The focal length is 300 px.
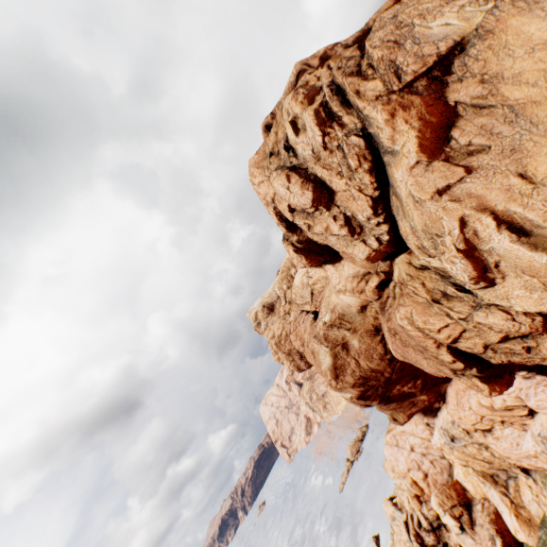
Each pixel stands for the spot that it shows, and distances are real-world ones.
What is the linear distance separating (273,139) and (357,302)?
14946 millimetres

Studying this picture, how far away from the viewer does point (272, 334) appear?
3082 inches

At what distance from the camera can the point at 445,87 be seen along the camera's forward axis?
49.7 feet

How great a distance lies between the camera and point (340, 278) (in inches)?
1023

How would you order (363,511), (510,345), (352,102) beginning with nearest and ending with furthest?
1. (510,345)
2. (352,102)
3. (363,511)

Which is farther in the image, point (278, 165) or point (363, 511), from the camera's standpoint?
point (363, 511)

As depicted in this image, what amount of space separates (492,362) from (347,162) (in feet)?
45.3

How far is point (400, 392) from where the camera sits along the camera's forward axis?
30615 mm

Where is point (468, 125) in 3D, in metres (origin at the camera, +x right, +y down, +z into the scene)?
(9.24, -7.03, 14.38)

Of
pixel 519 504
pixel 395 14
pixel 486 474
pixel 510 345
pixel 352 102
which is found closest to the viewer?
pixel 510 345

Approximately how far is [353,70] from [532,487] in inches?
1500

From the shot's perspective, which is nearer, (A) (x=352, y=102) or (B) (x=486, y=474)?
(A) (x=352, y=102)

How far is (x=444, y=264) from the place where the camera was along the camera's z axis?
45.2 ft

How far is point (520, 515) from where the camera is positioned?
94.9 ft

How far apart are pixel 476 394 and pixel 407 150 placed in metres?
21.2

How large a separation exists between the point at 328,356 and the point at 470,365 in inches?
520

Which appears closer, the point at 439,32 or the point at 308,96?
the point at 439,32

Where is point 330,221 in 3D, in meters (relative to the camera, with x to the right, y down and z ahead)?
(3.59, -3.26, 18.76)

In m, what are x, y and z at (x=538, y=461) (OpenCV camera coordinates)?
(20.21, 14.19, 23.94)

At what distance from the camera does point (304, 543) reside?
3129 inches

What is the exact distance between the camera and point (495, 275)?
13428 millimetres

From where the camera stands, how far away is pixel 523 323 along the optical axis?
45.5 feet

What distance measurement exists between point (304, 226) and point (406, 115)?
28.2 ft
